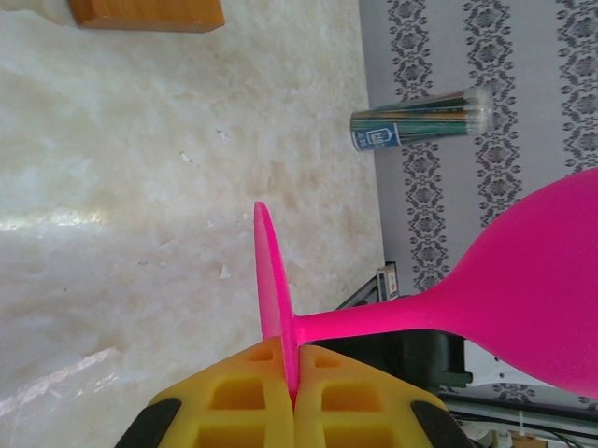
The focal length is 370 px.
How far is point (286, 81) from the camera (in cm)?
41.6
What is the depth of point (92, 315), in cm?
20.5
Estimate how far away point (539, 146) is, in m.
0.625
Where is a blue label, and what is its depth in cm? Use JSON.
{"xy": [375, 138], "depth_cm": 57.9}
